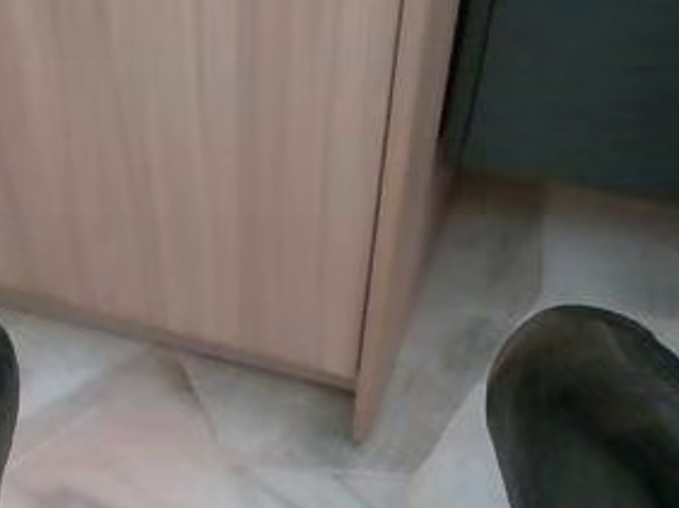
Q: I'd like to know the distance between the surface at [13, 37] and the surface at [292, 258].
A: roughly 28.0 cm
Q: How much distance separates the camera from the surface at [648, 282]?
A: roughly 113.0 cm
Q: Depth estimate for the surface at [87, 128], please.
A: roughly 77.0 cm
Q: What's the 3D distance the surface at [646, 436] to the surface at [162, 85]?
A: roughly 67.4 cm
